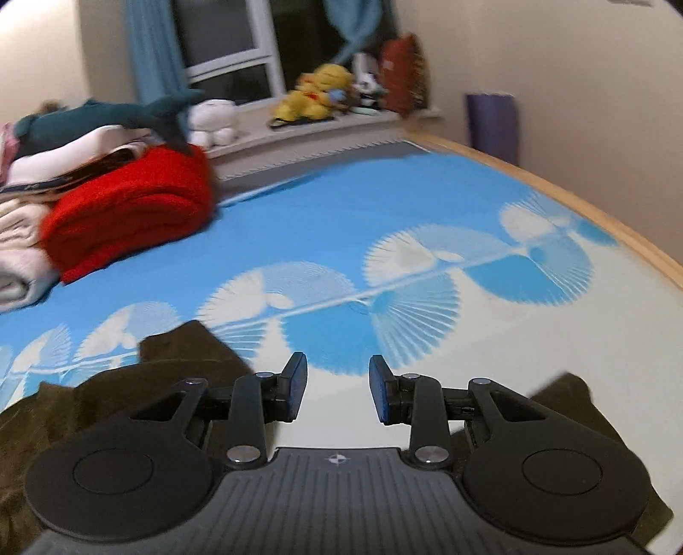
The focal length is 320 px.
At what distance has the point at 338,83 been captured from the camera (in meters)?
1.293

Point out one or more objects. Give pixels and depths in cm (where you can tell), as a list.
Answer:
- folded red blanket [127, 213]: 70.3 cm
- bare sheet [427, 222]: 68.0 cm
- plush shark [111, 117]: 75.3 cm
- pants [170, 366]

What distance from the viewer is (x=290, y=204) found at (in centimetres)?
89.5

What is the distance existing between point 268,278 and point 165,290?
24.8cm

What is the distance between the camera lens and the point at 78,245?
0.694m

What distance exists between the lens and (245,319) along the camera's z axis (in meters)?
0.507

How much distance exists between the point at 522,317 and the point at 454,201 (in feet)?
1.397

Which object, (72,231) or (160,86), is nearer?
(72,231)

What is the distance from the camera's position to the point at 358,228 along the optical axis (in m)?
0.706

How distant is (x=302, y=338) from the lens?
0.457 meters

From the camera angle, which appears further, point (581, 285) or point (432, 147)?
point (432, 147)

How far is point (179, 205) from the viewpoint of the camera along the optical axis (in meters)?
0.767

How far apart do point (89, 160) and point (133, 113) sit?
21.4 cm

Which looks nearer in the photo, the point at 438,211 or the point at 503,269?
the point at 503,269

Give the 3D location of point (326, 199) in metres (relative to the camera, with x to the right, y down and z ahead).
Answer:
(-0.043, -0.245, 0.874)

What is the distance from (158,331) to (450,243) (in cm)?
58.2

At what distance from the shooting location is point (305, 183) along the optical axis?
1025 millimetres

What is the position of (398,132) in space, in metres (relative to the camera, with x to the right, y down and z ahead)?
(0.254, -0.698, 1.315)
